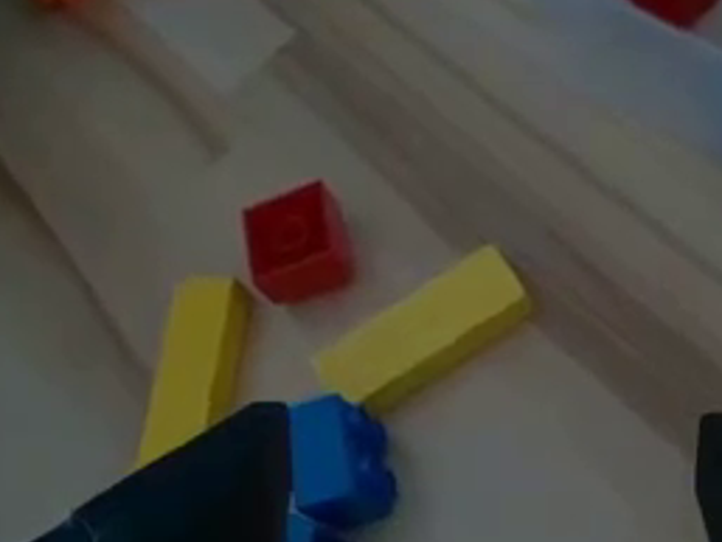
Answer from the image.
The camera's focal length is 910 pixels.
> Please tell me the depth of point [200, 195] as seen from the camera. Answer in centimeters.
37.6 centimeters
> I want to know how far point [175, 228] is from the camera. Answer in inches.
14.7 inches
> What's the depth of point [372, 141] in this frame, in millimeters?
355 millimeters
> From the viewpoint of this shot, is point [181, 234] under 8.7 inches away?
no
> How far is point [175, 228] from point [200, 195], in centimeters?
1.7 centimeters
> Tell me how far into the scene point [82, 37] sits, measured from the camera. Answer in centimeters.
45.1 centimeters
